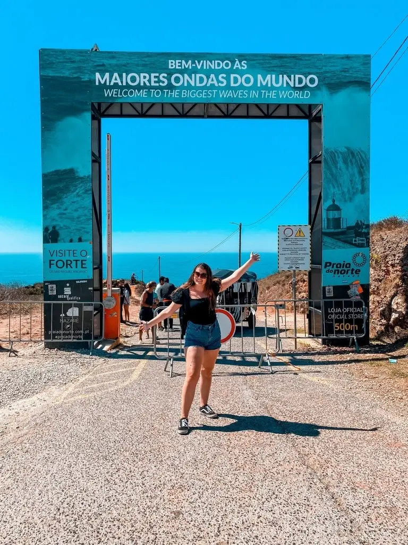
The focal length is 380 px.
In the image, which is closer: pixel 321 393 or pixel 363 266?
pixel 321 393

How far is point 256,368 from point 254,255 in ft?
10.1

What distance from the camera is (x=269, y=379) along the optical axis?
22.0 ft

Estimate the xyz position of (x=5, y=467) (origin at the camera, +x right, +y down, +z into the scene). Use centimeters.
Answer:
(-191, 187, 367)

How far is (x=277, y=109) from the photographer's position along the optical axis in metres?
10.4

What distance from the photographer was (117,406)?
5.29 m

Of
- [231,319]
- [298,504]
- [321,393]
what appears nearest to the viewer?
[298,504]

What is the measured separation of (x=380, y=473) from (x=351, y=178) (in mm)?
7621

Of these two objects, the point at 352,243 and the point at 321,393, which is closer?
the point at 321,393

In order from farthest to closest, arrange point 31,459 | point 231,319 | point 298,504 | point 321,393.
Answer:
1. point 231,319
2. point 321,393
3. point 31,459
4. point 298,504

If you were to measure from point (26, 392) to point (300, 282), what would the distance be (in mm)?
19333

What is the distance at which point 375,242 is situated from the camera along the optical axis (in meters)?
13.7

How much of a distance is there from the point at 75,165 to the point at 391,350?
8702 millimetres

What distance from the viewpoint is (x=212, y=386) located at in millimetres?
6184

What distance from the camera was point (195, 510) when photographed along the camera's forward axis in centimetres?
293

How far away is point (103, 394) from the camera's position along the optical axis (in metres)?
5.85

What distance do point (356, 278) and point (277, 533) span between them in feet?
25.2

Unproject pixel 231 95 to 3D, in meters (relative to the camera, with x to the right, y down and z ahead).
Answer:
(0.68, -4.39, 9.46)

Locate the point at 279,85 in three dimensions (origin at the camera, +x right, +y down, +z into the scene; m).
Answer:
(1.86, -4.62, 9.48)

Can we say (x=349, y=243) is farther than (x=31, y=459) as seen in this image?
Yes

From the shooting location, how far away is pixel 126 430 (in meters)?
4.45

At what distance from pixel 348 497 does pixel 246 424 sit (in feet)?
5.34

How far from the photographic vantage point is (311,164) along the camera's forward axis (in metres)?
10.5
